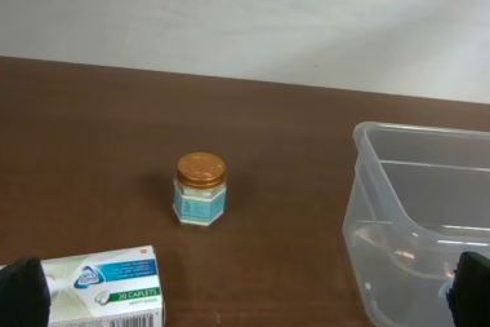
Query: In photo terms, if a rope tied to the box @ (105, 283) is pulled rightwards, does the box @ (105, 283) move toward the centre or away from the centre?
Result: toward the centre
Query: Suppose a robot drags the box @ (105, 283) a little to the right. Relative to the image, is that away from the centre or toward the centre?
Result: toward the centre
